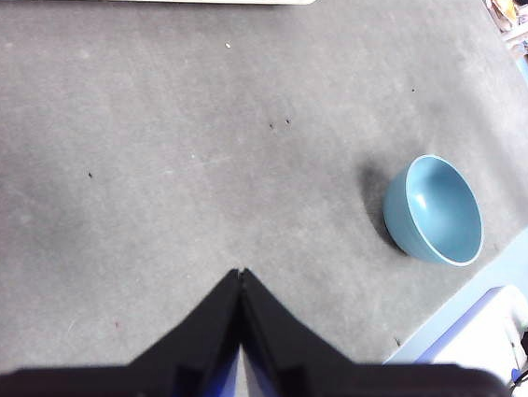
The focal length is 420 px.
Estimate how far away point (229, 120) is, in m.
0.405
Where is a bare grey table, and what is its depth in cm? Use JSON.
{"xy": [121, 179], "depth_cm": 33.1}
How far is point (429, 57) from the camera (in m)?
0.645
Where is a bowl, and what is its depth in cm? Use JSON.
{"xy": [437, 211], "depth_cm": 50.0}
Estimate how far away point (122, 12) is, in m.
0.383
